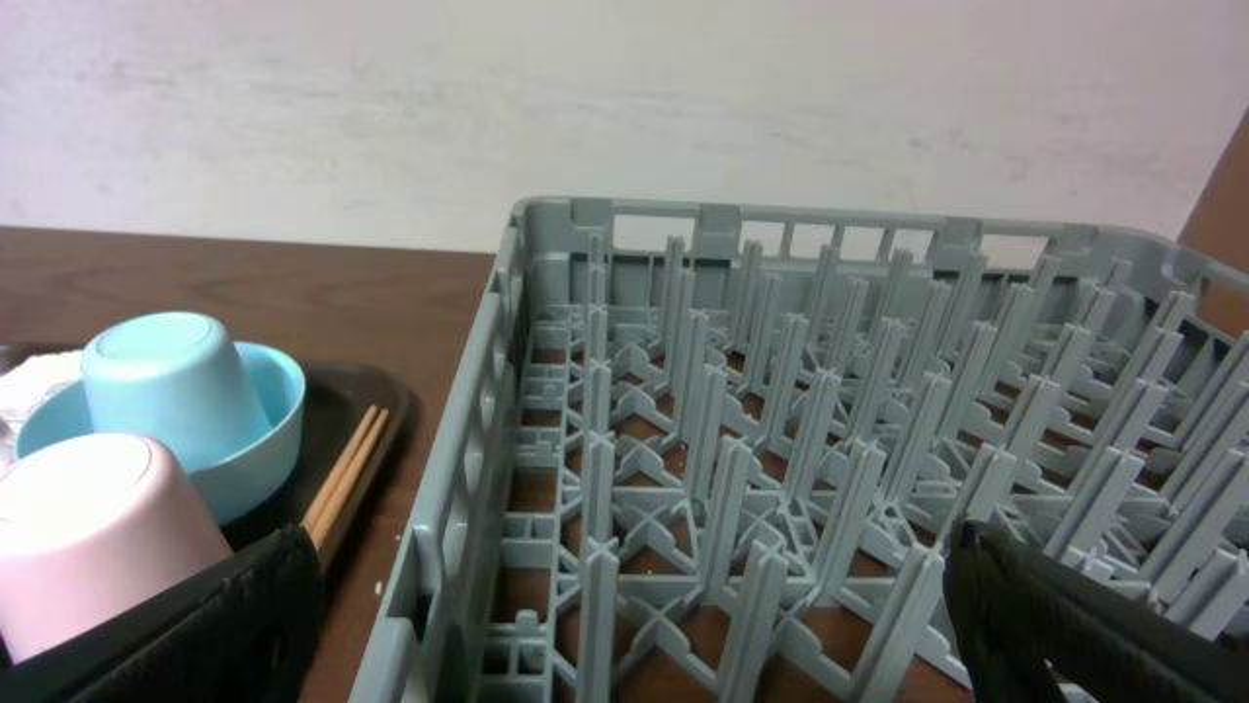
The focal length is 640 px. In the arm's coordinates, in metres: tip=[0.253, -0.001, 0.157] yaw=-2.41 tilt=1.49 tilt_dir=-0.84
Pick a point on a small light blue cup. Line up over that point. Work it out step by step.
Small light blue cup: pixel (168, 372)
Going straight down, the gripper lands: below the image
Offset right in the image ≈ -0.190 m
Offset up in the image ≈ 0.161 m
Image right, in the arm's axes = (cos(yaw), sin(yaw)) = (cos(-2.41), sin(-2.41)) = (-0.744, -0.668)
Image up, in the arm's axes = (-sin(yaw), cos(yaw)) = (0.668, -0.744)
Move = offset right × image right + offset up × image up = -0.190 × (-0.744, -0.668) + 0.161 × (0.668, -0.744) = (0.249, 0.007) m
New position = tip + move = (0.253, -0.001) + (0.249, 0.007) = (0.502, 0.006) m
Length of the move = √(0.249² + 0.007²) = 0.249 m
Lined up before the move (within 0.02 m)? 0.249 ≥ 0.02, so no
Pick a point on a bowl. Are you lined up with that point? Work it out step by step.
Bowl: pixel (264, 450)
Going straight down, the gripper lands: below the image
Offset right in the image ≈ -0.162 m
Offset up in the image ≈ 0.165 m
Image right, in the arm's axes = (cos(yaw), sin(yaw)) = (cos(-2.41), sin(-2.41)) = (-0.744, -0.668)
Image up, in the arm's axes = (-sin(yaw), cos(yaw)) = (0.668, -0.744)
Move = offset right × image right + offset up × image up = -0.162 × (-0.744, -0.668) + 0.165 × (0.668, -0.744) = (0.231, -0.015) m
New position = tip + move = (0.253, -0.001) + (0.231, -0.015) = (0.484, -0.016) m
Length of the move = √(0.231² + (-0.015)²) = 0.231 m
Lined up (within 0.02 m)? 0.231 ≥ 0.02, so no
